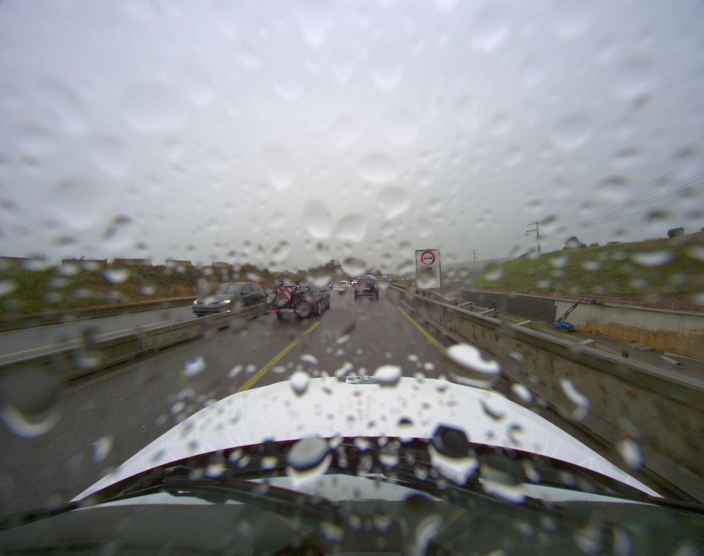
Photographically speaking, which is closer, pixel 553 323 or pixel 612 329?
pixel 612 329

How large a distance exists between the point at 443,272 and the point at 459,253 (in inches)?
46.4

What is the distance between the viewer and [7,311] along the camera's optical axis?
13.6m

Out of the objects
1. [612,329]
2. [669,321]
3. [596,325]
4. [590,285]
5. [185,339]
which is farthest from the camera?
[590,285]

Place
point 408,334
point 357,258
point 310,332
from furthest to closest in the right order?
point 357,258 > point 408,334 > point 310,332

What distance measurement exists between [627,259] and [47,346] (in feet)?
256

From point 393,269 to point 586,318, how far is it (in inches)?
2083

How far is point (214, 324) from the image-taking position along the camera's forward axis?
26.6 feet

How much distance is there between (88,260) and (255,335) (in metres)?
28.1

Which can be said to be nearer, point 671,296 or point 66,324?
point 66,324

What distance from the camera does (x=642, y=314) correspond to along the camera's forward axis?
37272 mm

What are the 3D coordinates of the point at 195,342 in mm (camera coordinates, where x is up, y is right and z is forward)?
(-1645, -4057, 6609)

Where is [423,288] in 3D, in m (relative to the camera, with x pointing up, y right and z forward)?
(-0.71, 3.93, 15.55)

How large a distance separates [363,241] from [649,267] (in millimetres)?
60820

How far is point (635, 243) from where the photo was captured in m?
61.9

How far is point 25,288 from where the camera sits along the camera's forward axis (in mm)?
15415

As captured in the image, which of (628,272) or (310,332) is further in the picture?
(628,272)

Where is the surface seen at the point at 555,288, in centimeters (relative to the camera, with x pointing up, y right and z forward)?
(-299, 4806, 6392)

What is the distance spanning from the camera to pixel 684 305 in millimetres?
34230

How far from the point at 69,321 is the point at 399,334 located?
14000 mm

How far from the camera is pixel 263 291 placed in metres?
9.11

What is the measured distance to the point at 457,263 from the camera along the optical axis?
13166mm

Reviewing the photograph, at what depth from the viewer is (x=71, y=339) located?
7.21 m
